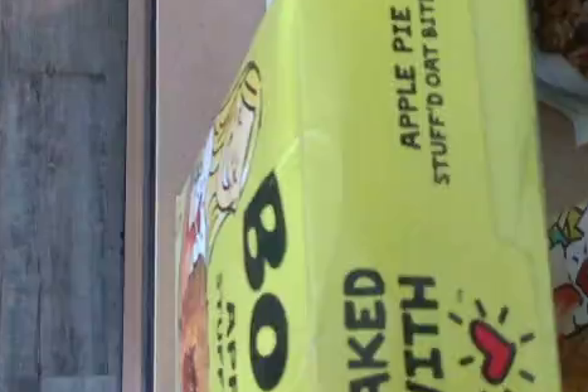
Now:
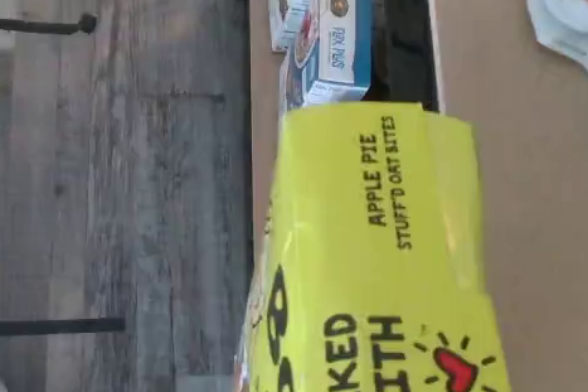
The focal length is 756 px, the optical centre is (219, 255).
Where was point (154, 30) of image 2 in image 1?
[29, 1]
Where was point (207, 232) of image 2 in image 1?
[81, 222]
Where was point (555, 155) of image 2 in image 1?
hidden
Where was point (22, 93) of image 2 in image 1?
out of view
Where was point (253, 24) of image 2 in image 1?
out of view
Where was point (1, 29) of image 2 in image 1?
out of view
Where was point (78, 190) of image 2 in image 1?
out of view
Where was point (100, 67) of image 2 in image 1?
out of view
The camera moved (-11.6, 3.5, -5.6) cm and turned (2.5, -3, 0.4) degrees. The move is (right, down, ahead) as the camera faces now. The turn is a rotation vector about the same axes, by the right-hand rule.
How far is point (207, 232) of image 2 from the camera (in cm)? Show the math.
Match in image 1: (81, 222)
Lens distortion: small
Without the rotation = (81, 222) rotated by (-2.5, 3, -0.4) degrees = (122, 256)
Parallax in x = 122 - 207 = -85 px
Pixels from centre = 122 - 219 = -97 px
Depth = (focal length * move right - pixels from centre * move ahead) / parallax = (756 * (-11.6) - (-97) * (-5.6)) / (-85) = (-8769.6 - 543.2) / (-85) = -9312.8 / (-85) = 109.6 cm
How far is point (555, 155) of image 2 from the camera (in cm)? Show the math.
Match in image 1: hidden, so can't triangulate
Depth ≈ 35.1 cm
